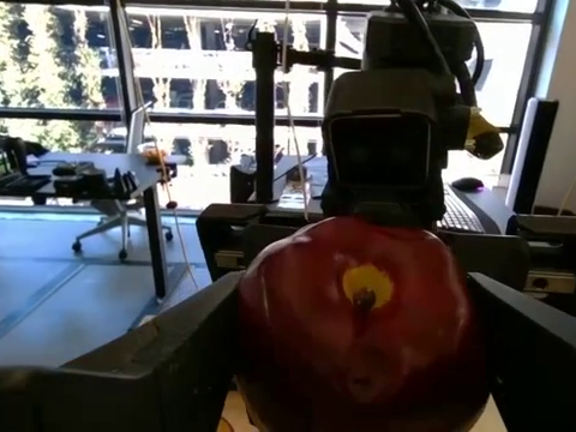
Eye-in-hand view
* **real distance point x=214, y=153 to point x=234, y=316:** 342 cm
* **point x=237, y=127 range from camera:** 332 cm
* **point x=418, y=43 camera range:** 20 cm
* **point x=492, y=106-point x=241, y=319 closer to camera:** point x=241, y=319
